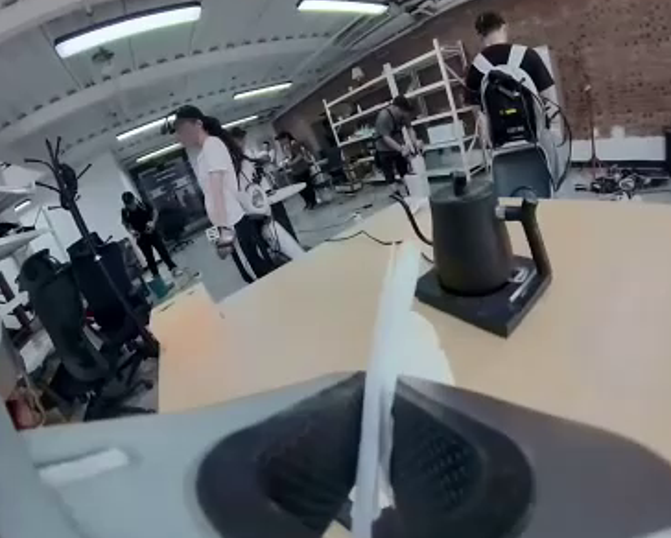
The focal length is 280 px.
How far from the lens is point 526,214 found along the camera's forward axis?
0.301 m

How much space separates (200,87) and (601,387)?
5.087 m

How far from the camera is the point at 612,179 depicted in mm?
1645

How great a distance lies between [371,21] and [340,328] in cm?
433.6

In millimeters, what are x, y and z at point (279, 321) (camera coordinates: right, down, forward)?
(-120, 112, 594)

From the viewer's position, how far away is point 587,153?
2251mm

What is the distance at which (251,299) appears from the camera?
73.5 cm

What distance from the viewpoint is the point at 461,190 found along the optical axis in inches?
14.02

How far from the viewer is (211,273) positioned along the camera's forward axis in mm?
3541

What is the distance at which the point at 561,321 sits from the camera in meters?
0.305

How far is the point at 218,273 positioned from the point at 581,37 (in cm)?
515.7

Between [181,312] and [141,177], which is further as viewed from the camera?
[141,177]

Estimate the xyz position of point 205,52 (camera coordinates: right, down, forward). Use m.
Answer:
(-1.756, -2.664, 2.786)

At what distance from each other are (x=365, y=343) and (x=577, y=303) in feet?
1.084

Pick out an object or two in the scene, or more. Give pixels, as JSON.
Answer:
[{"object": "tissue", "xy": [378, 354]}]

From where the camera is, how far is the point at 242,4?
2.033m

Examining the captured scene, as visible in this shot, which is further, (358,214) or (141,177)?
(141,177)

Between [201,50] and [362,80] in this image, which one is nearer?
[201,50]
